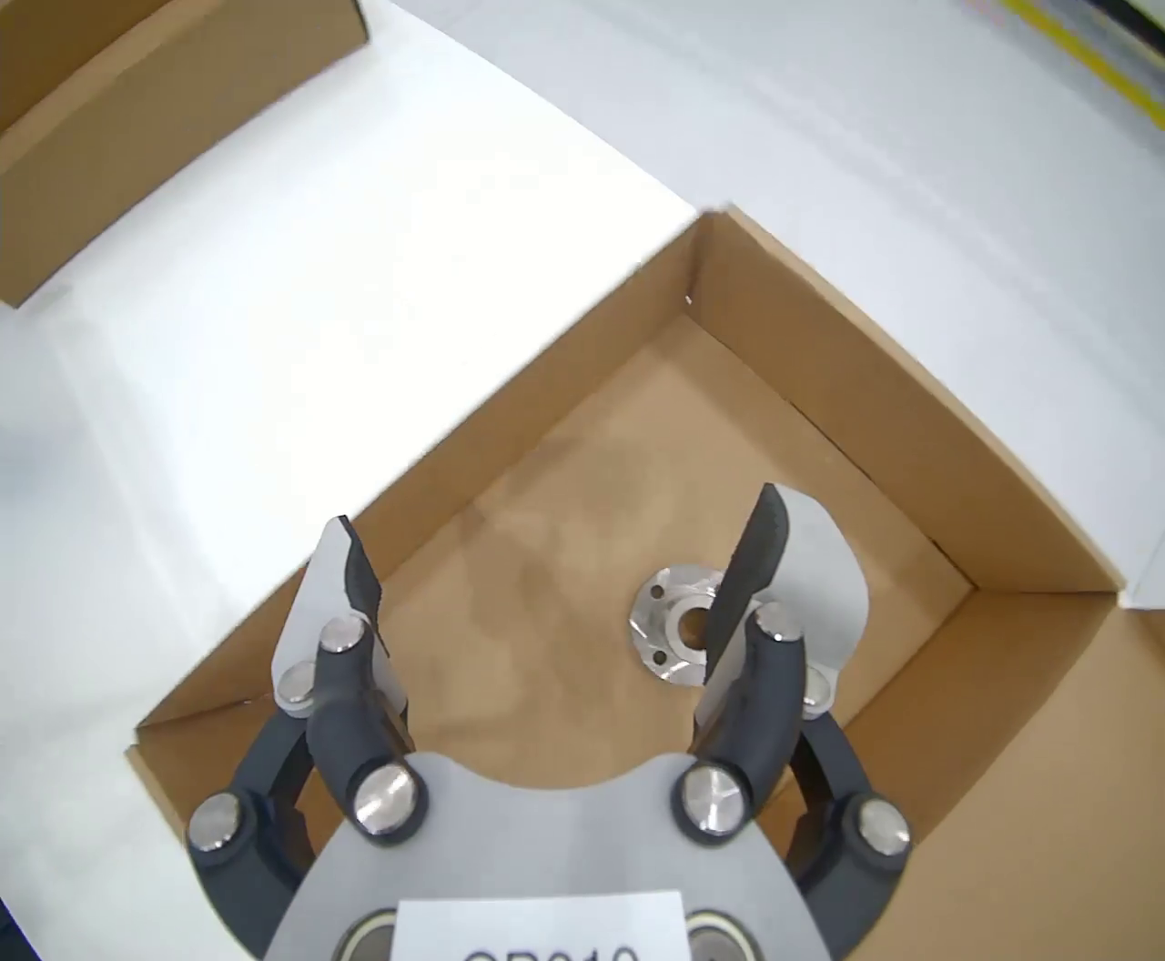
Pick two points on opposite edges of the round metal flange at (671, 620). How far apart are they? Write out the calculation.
Actual size ≈ 4.9 cm
Opposite edges: (661, 677), (681, 565)
Apparent size = √((681 − 661)² + (677 − 565)²) = 114 px
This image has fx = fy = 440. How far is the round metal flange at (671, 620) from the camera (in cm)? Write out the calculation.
Distance = focal length × actual size / apparent size = 440 × 4.9 / 114 = 18.9 cm
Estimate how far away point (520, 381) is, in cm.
17.0
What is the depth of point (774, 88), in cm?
86.1
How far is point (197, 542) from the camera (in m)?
0.23
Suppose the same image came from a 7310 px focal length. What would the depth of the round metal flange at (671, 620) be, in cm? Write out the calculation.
Distance = focal length × actual size / apparent size = 7310 × 4.9 / 114 = 314.2 cm
